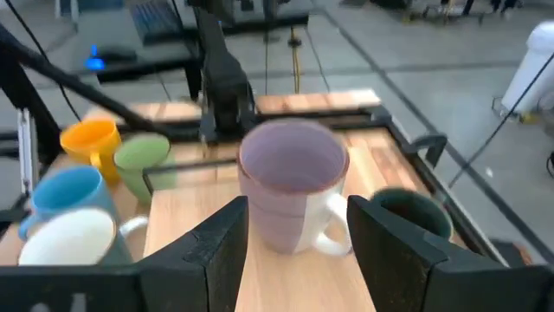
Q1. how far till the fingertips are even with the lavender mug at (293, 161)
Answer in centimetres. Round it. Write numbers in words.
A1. fifteen centimetres

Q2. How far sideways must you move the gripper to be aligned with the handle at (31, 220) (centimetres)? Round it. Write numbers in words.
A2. left by thirty-three centimetres

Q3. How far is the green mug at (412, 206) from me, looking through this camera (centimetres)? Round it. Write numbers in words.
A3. thirty-eight centimetres

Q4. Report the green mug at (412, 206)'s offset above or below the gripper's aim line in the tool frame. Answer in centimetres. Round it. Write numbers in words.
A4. down by fourteen centimetres

